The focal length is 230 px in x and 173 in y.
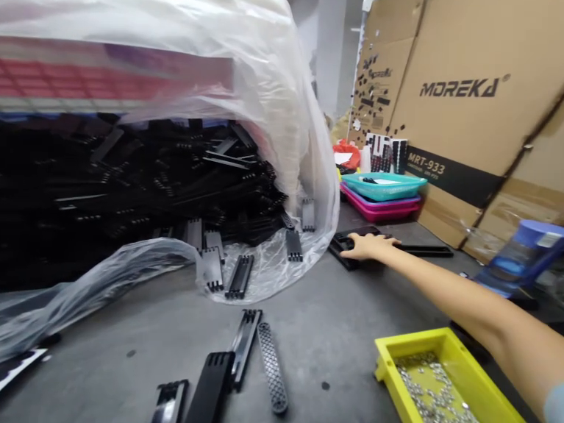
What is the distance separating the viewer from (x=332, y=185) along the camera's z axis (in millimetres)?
540

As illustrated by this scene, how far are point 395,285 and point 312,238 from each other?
0.829 ft

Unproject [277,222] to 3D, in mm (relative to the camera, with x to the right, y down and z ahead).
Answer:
(-9, 42, 693)

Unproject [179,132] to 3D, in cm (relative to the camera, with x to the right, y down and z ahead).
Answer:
(-31.5, -32.9, 79.2)

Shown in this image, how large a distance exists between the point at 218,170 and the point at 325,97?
5.422 ft

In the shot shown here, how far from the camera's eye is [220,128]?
2.716 feet

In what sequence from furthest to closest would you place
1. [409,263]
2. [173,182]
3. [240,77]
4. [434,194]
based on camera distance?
1. [173,182]
2. [434,194]
3. [240,77]
4. [409,263]

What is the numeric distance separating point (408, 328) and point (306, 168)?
0.55 metres

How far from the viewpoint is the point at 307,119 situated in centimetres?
53.9

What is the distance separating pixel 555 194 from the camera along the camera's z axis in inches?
13.20

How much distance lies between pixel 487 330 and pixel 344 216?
554mm

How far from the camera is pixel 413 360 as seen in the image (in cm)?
32.3

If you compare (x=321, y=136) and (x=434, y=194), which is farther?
(x=434, y=194)

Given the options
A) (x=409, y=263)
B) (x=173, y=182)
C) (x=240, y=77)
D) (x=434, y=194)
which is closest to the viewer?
(x=409, y=263)

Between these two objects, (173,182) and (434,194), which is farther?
(173,182)

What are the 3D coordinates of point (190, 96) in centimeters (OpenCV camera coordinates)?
(-22.1, -37.6, 62.3)

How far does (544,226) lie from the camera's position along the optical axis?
1.022ft

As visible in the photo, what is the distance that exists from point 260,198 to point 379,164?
22.50 inches

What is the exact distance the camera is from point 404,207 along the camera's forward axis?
0.67 m

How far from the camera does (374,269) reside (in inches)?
20.39

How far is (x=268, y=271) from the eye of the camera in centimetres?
53.2

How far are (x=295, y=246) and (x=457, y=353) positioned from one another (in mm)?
400

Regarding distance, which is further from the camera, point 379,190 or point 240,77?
point 379,190
